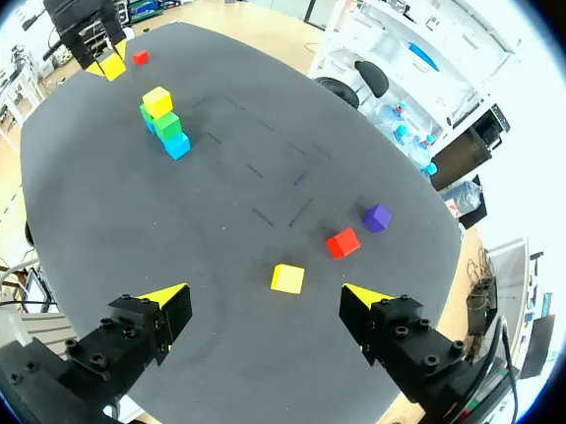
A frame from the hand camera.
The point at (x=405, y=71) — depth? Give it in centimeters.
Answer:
Approx. 93 cm.
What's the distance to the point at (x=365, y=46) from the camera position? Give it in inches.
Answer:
Approx. 39 in.
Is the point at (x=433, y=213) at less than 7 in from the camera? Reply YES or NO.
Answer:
NO.
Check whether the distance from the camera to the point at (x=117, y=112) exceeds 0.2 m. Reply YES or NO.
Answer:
YES.
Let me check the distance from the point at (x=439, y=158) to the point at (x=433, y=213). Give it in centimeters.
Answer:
Approx. 134 cm.
